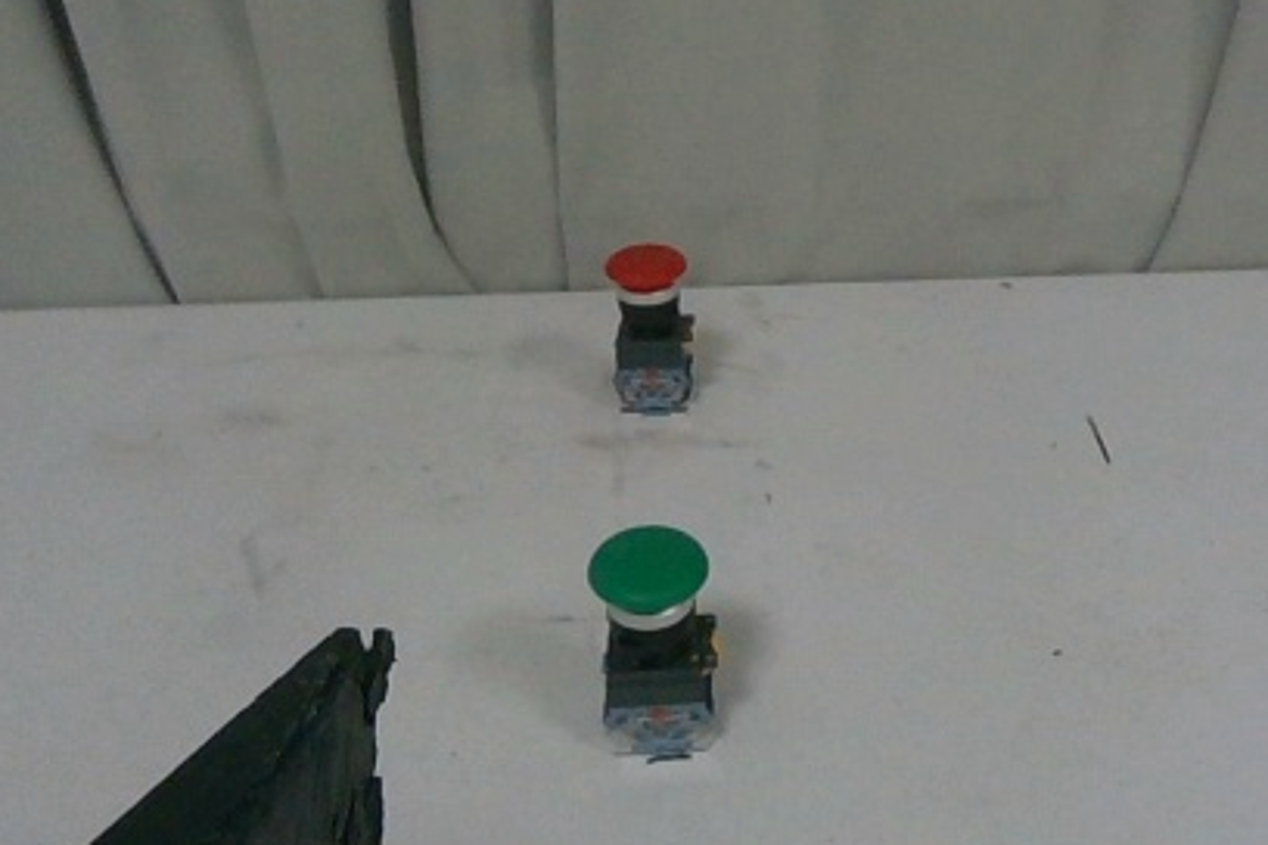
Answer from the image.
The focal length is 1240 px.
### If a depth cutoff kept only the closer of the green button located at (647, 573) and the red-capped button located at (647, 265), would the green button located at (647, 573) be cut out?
No

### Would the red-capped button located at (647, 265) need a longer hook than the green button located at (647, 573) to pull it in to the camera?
Yes

